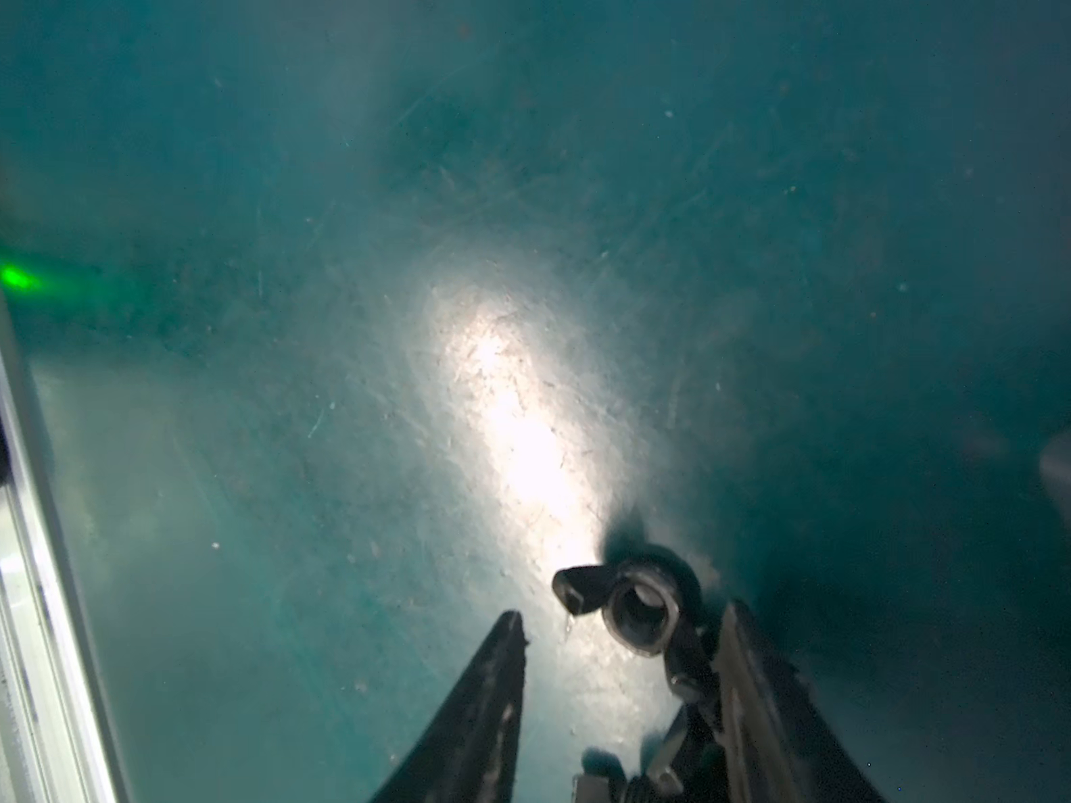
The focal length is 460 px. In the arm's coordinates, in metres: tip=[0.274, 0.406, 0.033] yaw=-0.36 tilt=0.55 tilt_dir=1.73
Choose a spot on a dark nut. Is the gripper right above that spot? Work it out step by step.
Dark nut: at (640, 606)
Spot straight below the gripper: (640, 624)
Error right in the picture ≈ -0.001 m
Error up in the picture ≈ 0.002 m
Picture right, in the arm's axes = (cos(yaw), sin(yaw)) = (cos(-0.36), sin(-0.36)) = (0.936, -0.352)
Picture up, in the arm's axes = (-sin(yaw), cos(yaw)) = (0.352, 0.936)
Move = error right · picture right + error up · picture up = -0.001 · (0.936, -0.352) + 0.002 · (0.352, 0.936) = (0.000, 0.002) m
New position = tip + move = (0.274, 0.406) + (0.000, 0.002) = (0.274, 0.408) m
Distance to move = √(0.000² + 0.002²) = 0.002 m
Lined up (within 0.02 m)? 0.002 < 0.02, so yes
